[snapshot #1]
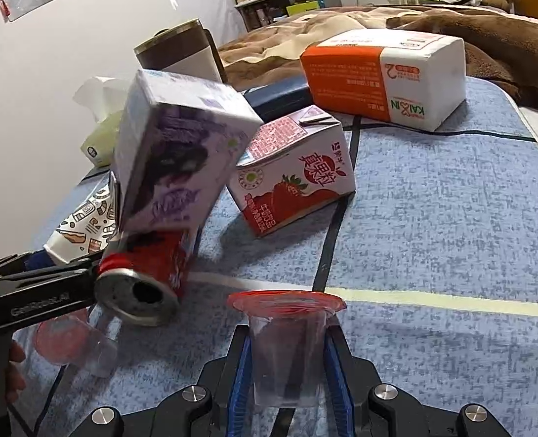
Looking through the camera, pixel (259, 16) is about 205.6 cm away.
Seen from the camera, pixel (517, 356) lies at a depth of 8.2 cm.
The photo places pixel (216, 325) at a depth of 14.7 cm.
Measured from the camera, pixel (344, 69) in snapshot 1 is 23.1 cm away.
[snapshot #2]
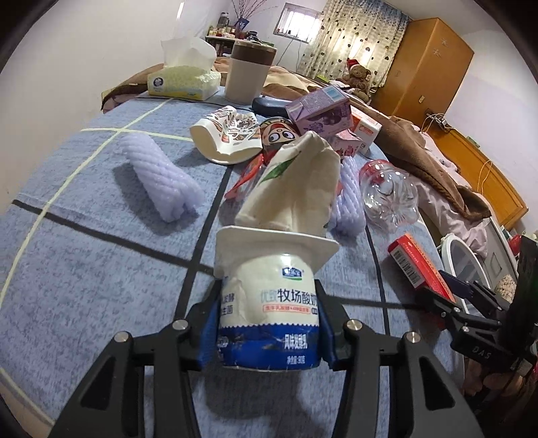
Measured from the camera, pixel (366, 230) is 21.1 cm away.
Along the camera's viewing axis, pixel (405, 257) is 16.5 cm out.
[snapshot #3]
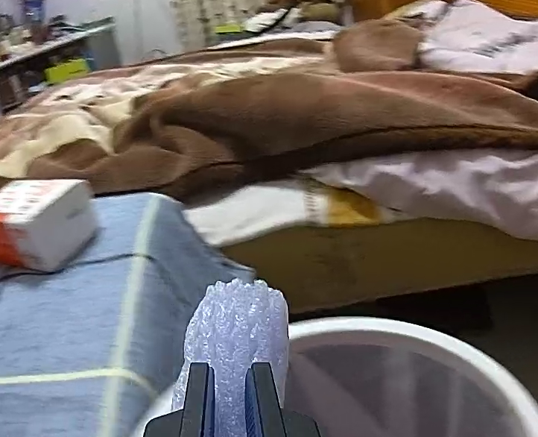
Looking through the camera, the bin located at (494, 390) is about 23.5 cm away.
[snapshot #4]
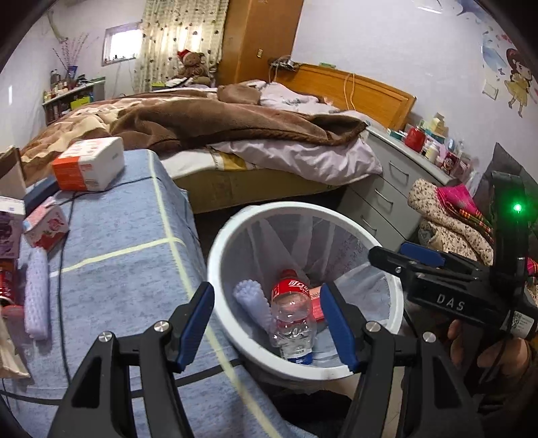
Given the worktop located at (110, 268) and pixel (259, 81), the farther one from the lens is pixel (259, 81).
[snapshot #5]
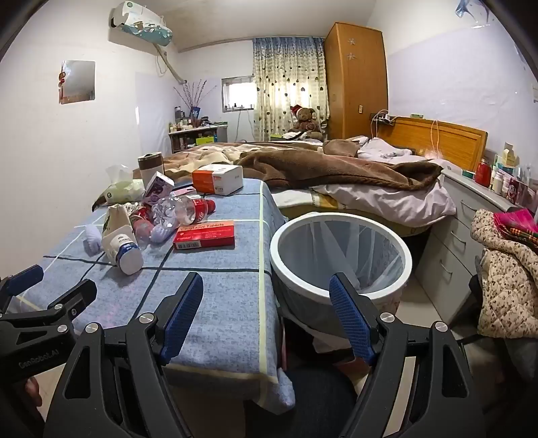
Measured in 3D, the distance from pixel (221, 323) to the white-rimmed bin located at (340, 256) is 31.8 cm.
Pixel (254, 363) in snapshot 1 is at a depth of 10.3 cm.
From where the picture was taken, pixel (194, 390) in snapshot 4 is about 12.3 cm away.
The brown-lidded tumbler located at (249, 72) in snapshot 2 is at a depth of 30.3 cm.
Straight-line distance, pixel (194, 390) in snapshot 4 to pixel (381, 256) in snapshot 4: 19.2 cm.
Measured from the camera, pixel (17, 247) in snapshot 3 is 43.0 cm away.
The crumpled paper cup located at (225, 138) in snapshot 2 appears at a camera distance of 21.8 cm.
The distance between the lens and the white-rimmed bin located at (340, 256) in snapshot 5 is 43.8 cm.
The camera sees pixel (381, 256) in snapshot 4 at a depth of 16.0 cm.
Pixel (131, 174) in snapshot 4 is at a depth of 30.3 cm.
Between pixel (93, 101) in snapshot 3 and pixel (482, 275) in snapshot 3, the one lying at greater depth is pixel (93, 101) in snapshot 3.
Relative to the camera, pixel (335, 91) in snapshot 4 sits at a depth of 115.0 cm.
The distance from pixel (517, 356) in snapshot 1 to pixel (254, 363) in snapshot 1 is 10.9 cm.
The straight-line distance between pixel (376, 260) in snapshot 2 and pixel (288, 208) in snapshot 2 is 12.4 cm.
